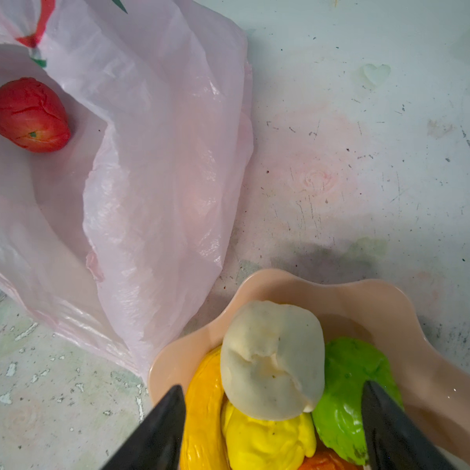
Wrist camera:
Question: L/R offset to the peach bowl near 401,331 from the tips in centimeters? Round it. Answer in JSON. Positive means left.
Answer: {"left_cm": -10}

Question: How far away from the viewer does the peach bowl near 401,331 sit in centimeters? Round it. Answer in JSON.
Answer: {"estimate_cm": 20}

